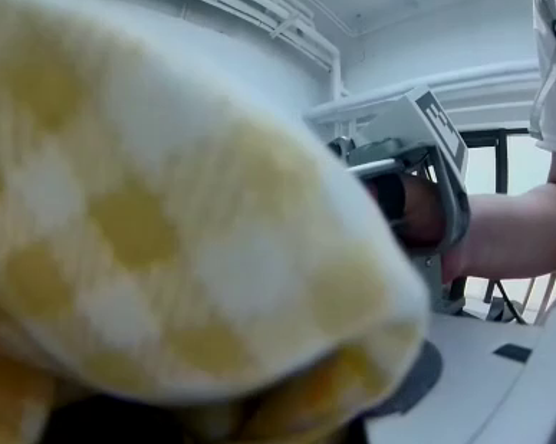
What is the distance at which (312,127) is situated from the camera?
108.49 inches

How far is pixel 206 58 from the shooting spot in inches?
64.10

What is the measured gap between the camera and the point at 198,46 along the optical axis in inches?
61.46

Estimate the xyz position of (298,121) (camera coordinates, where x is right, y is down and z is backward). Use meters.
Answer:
(0.269, -1.241, -2.511)

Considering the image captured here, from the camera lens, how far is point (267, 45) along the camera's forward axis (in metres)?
2.073

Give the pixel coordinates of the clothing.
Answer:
[78,243]

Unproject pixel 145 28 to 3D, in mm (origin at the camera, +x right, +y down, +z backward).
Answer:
(-1115, -1652, -1208)

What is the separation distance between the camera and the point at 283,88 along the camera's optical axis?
2305 mm

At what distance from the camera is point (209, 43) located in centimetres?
161.8

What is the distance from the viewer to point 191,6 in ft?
4.659

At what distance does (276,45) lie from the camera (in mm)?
2150
